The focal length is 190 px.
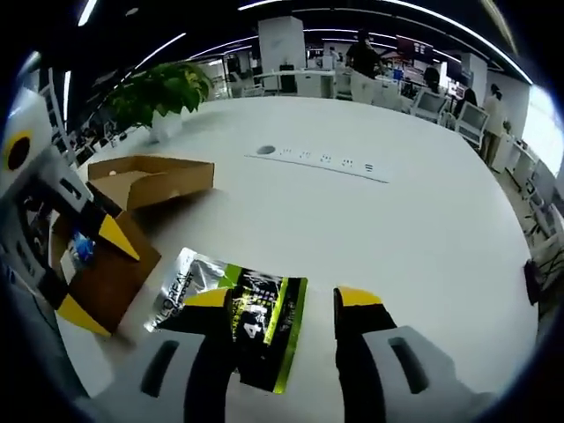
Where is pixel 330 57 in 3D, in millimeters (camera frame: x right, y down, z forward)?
(1289, -4051, 3651)

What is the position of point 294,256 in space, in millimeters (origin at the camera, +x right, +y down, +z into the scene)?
(13, 54, 203)

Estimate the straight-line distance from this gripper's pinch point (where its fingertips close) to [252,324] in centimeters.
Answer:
7.1

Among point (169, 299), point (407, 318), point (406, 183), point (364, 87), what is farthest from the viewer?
point (364, 87)

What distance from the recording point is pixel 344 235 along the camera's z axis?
21.7cm

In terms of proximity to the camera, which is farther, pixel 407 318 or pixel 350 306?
pixel 407 318

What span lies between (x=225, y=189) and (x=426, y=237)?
1.055ft

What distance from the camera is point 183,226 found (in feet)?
0.815

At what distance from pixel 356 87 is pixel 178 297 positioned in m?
2.681

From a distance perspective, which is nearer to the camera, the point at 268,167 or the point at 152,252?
the point at 152,252

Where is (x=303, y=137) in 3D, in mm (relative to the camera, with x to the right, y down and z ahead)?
(50, -172, 422)

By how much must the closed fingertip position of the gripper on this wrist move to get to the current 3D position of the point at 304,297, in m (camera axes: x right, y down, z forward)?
(0.010, 0.032, 0.039)

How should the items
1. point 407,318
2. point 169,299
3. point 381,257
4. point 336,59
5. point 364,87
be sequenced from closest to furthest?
1. point 407,318
2. point 169,299
3. point 381,257
4. point 364,87
5. point 336,59

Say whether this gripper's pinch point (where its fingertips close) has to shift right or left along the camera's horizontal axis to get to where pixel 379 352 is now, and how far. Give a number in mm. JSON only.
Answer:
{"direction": "right", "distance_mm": 21}

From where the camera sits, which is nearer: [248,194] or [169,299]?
[169,299]

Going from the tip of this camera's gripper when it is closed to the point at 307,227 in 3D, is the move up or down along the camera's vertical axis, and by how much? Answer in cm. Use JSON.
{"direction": "up", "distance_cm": 3.1}

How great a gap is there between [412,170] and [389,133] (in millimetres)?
194

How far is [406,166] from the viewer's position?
0.315m

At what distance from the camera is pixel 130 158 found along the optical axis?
13.61 inches

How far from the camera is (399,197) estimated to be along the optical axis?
255mm

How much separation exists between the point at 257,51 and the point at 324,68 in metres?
1.992

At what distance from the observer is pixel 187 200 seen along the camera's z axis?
29.0 centimetres

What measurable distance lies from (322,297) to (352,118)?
21.55 inches

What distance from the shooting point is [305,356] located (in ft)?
0.412

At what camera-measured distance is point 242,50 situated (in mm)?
3928

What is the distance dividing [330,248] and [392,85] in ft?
9.067

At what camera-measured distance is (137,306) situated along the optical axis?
0.508ft
